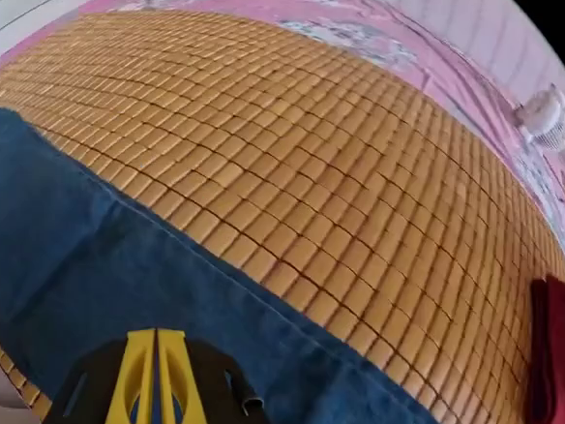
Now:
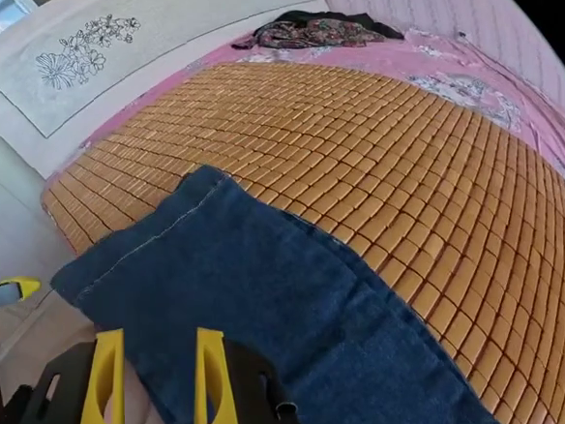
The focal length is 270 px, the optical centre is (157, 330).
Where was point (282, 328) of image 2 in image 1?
[50, 282]
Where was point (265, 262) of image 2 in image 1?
[46, 217]
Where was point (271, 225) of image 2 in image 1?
[60, 177]
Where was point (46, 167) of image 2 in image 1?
out of view
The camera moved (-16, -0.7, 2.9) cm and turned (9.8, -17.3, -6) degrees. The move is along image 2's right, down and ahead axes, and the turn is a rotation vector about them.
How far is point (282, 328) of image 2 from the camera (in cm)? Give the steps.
Match in image 1: (50, 282)
Lens distortion: too large to triangulate
Estimated depth ~ 27.9 cm
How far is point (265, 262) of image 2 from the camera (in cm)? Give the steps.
Match in image 1: (46, 217)
Lens distortion: too large to triangulate
Estimated depth ~ 31.7 cm
